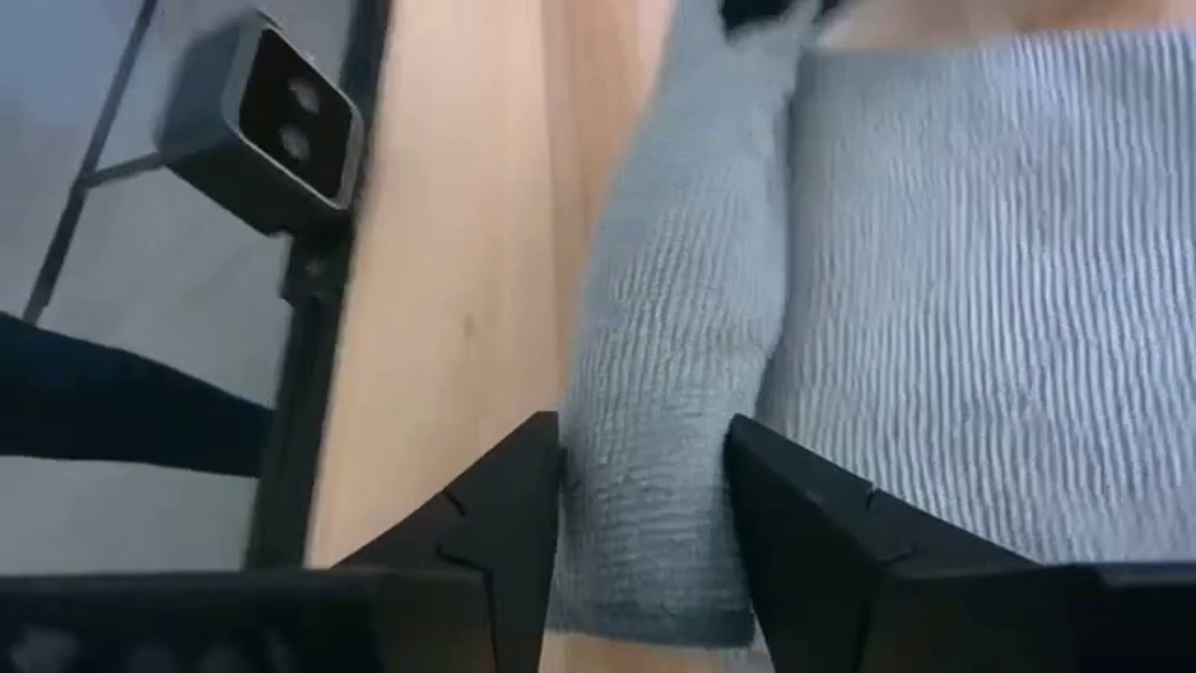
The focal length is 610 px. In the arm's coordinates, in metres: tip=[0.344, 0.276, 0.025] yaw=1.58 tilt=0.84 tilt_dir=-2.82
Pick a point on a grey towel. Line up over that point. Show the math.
Grey towel: pixel (654, 376)
Where the gripper would land: (657, 441)
Gap right in the image ≈ 0.004 m
Gap up in the image ≈ 0.007 m
Image right, in the arm's axes = (cos(yaw), sin(yaw)) = (cos(1.58), sin(1.58)) = (-0.009, 1.000)
Image up, in the arm's axes = (-sin(yaw), cos(yaw)) = (-1.000, -0.009)
Move = gap right × image right + gap up × image up = 0.004 × (-0.009, 1.000) + 0.007 × (-1.000, -0.009) = (-0.007, 0.004) m
Goal = tip + move = (0.344, 0.276) + (-0.007, 0.004) = (0.337, 0.280) m
Length of the move = √((-0.007)² + 0.004²) = 0.008 m
Lined up before the move (within 0.02 m)? 0.008 < 0.02, so yes
